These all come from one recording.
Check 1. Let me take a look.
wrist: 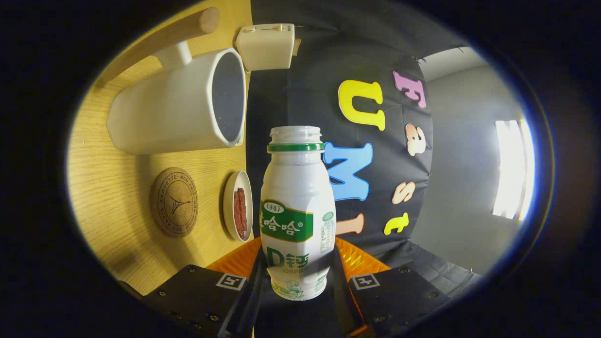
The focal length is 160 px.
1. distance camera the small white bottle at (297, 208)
That's 3.5 in.
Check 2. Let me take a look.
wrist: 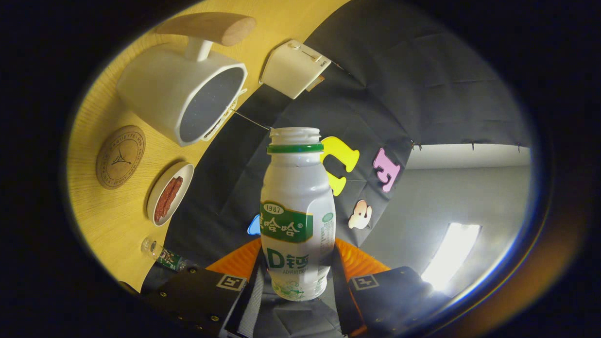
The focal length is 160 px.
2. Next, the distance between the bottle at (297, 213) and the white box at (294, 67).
Around 18.2 in.
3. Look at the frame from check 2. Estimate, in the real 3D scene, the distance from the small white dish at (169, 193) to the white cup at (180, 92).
13.7 in
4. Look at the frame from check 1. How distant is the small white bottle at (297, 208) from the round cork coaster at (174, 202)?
About 6.3 in apart.
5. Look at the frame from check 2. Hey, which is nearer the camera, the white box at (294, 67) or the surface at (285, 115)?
The white box at (294, 67) is closer.
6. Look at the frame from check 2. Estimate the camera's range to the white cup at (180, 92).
The camera is 2.6 in from the white cup at (180, 92).
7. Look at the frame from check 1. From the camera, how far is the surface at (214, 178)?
11.4 in from the camera.
